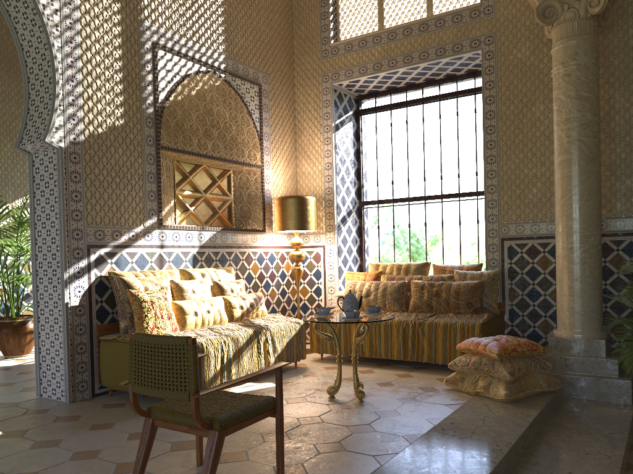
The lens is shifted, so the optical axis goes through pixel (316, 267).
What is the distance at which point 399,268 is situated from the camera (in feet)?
30.8

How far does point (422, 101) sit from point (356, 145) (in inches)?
61.3

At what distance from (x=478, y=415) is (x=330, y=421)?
157 cm

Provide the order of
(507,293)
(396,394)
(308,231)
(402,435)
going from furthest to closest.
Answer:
(308,231) > (507,293) > (396,394) > (402,435)

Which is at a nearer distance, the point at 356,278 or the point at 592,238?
the point at 592,238

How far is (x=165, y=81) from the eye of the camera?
26.3 ft

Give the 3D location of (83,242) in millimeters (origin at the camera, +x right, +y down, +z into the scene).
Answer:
(-2914, -317, 6852)

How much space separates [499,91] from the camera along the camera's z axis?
8651 millimetres

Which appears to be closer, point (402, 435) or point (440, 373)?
point (402, 435)

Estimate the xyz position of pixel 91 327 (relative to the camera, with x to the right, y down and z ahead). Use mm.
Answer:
(-2851, 759, 6925)

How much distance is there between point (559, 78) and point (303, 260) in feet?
16.2

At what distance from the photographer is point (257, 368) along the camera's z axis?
754 cm

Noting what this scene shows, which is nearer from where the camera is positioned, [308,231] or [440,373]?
[440,373]

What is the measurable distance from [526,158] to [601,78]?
147 centimetres

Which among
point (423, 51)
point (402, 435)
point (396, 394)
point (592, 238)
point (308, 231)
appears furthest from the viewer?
point (308, 231)

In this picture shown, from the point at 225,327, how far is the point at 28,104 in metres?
3.79

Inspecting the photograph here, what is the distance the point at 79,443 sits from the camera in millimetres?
5170

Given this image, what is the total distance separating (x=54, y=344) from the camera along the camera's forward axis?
22.2 ft

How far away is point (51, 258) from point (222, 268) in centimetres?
270

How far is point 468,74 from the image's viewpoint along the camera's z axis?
986 cm

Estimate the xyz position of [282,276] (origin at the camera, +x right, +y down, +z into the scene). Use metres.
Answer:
(-0.65, 0.16, 10.36)

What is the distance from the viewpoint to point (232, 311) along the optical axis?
26.3 ft

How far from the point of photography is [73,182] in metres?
6.74
